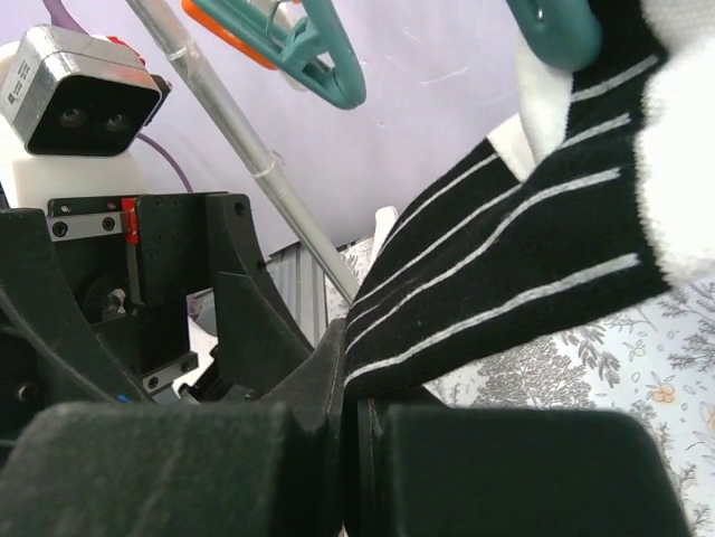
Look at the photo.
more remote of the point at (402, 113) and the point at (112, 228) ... The point at (402, 113)
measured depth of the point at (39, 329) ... 0.138 m
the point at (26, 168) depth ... 0.169 m
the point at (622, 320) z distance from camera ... 0.400 m
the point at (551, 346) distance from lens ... 0.418 m
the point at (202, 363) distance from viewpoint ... 0.409 m
